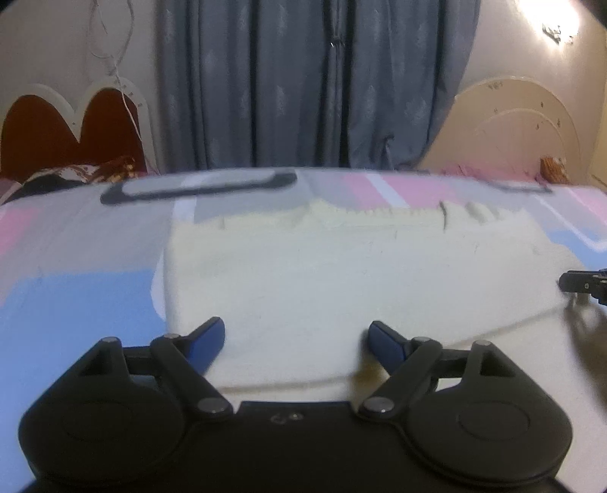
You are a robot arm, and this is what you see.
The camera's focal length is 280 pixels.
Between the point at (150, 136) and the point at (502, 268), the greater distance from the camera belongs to the point at (150, 136).
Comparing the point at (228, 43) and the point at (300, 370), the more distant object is the point at (228, 43).
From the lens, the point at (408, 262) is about 21 centimetres away.
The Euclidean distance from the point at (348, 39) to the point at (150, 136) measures 89 centimetres.
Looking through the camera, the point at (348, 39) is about 84 centimetres away.
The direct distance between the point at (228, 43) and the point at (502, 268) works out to 106 centimetres.
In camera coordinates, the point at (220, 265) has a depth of 20 centimetres.
